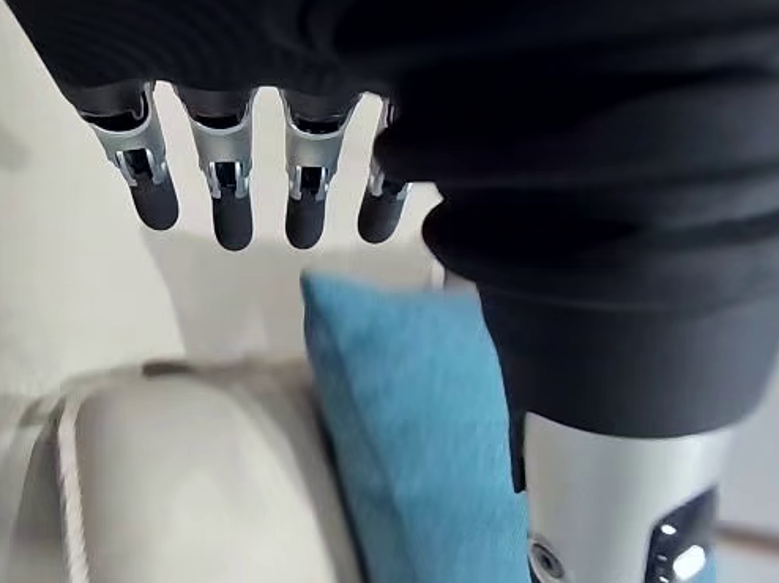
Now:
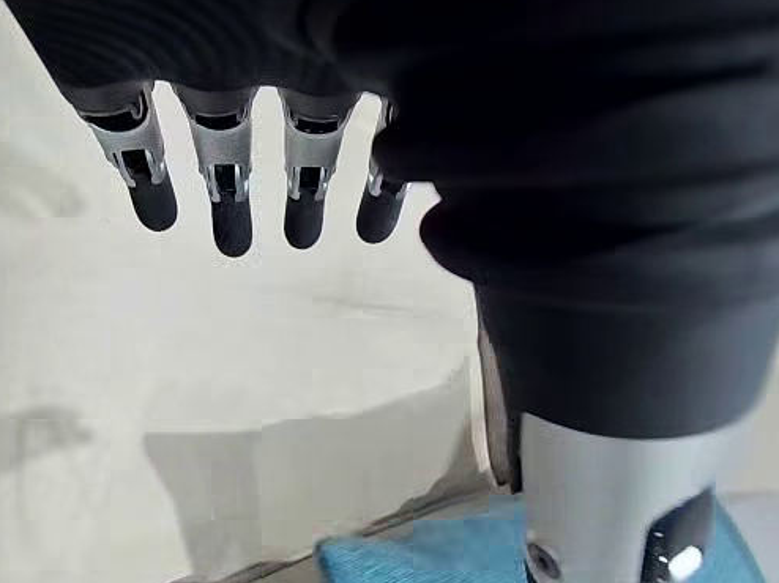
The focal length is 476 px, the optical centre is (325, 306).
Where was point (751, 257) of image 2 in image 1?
on the gripper
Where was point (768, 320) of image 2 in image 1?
on the gripper
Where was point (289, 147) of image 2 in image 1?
on the gripper
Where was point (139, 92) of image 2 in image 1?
on the gripper
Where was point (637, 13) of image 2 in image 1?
on the gripper
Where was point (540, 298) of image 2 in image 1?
on the gripper
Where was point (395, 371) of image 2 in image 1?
hidden
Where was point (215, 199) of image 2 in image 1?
on the gripper
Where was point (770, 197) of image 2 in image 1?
on the gripper
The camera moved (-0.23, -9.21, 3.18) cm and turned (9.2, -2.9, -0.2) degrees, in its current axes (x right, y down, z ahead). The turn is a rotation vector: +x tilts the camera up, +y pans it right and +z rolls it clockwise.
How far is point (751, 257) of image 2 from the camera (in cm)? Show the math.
In image 1: it moves with the camera, so can't triangulate
Depth by eye ≈ 4.8 cm
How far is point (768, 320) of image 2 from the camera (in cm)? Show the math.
In image 1: it moves with the camera, so can't triangulate
Depth by eye ≈ 5.2 cm
